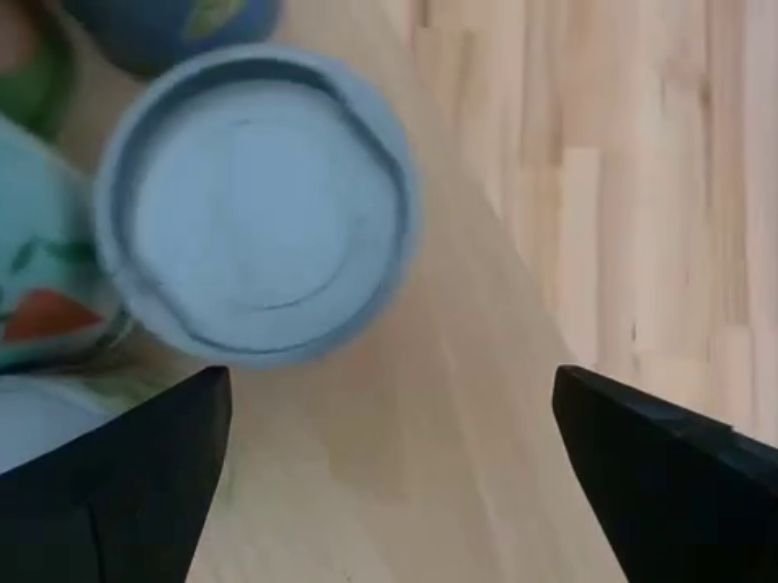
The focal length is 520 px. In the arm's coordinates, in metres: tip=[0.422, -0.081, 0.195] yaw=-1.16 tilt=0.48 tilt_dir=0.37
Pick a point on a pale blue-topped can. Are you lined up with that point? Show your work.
Pale blue-topped can: pixel (255, 219)
Where the gripper would land: (381, 377)
Offset right in the image ≈ -0.030 m
Offset up in the image ≈ 0.033 m
Image right, in the arm's axes = (cos(yaw), sin(yaw)) = (cos(-1.16), sin(-1.16)) = (0.399, -0.917)
Image up, in the arm's axes = (-sin(yaw), cos(yaw)) = (0.917, 0.399)
Move = offset right · image right + offset up · image up = -0.030 · (0.399, -0.917) + 0.033 · (0.917, 0.399) = (0.018, 0.041) m
Goal = tip + move = (0.422, -0.081) + (0.018, 0.041) = (0.440, -0.040) m
Distance to move = √(0.018² + 0.041²) = 0.045 m
Lined up (within 0.02 m)? 0.045 ≥ 0.02, so no
